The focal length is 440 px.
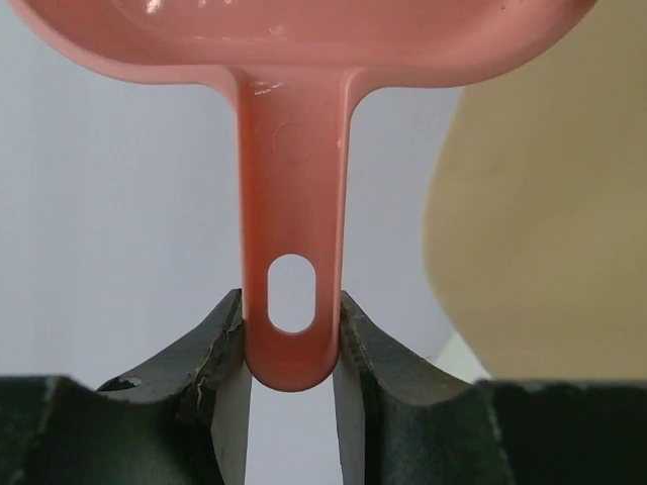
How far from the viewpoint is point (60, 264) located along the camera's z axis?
35.7cm

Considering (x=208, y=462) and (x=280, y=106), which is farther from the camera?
(x=280, y=106)

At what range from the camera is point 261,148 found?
0.10 metres

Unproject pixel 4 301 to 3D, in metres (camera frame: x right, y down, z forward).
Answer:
(-0.274, 0.051, 0.359)

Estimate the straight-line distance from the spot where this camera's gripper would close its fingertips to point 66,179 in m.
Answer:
0.28

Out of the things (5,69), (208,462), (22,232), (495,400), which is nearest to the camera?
(495,400)

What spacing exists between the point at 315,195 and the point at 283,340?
40 mm

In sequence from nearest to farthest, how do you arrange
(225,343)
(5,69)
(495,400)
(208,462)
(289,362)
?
(495,400) < (208,462) < (225,343) < (289,362) < (5,69)

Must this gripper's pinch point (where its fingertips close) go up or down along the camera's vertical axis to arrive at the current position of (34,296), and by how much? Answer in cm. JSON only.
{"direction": "down", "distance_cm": 2.6}

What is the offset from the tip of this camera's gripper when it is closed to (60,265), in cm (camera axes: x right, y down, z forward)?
(-21.3, -0.1, 20.8)

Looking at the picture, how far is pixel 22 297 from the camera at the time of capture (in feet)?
1.18

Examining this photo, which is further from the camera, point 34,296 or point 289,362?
point 34,296

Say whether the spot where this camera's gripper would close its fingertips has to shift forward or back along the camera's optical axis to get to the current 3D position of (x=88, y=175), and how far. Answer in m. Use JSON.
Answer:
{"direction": "forward", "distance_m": 0.193}

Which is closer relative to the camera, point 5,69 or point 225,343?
point 225,343

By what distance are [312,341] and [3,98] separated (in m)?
0.34

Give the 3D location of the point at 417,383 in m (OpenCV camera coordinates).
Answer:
(0.015, 0.023, 0.073)

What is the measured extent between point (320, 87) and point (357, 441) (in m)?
0.08

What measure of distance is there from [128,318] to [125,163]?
135 millimetres

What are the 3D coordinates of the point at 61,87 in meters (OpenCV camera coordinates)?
(-0.200, -0.118, 0.322)

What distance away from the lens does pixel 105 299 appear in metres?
0.37

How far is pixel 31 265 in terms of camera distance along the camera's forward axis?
35.4 centimetres

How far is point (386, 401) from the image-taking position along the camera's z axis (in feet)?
0.20

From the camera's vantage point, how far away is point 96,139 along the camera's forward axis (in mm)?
335

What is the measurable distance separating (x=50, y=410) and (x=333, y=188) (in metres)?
0.09

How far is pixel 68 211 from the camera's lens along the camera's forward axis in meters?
0.35

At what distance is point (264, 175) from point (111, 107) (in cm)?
28.3

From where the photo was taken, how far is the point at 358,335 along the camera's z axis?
3.97 inches
